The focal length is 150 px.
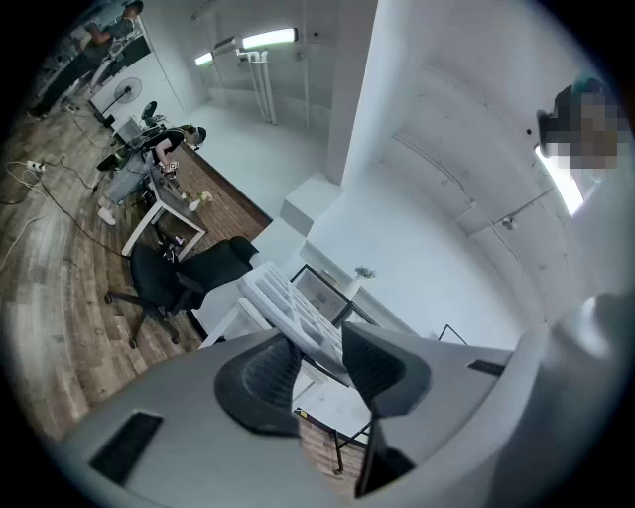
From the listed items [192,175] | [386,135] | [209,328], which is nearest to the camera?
[209,328]

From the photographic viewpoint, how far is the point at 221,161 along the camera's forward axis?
178.9cm

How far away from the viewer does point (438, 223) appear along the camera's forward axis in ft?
5.265

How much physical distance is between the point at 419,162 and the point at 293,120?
2.141 meters

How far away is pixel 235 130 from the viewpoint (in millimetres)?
2023

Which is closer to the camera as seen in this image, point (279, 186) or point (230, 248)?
point (230, 248)

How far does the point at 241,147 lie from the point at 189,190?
1.039 metres

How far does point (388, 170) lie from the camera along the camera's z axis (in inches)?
71.06

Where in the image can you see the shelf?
[282,297]

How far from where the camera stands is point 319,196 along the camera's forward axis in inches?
55.23

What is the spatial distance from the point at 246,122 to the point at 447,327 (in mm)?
4183

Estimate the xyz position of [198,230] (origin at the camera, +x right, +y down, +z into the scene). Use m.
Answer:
(-1.417, -0.247, 1.500)

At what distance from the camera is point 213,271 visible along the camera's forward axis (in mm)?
1042

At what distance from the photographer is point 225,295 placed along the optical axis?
1231mm

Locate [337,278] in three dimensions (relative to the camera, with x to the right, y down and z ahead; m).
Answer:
(0.201, 0.274, 1.494)

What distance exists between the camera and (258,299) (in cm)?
8.4

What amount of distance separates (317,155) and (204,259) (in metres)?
1.853
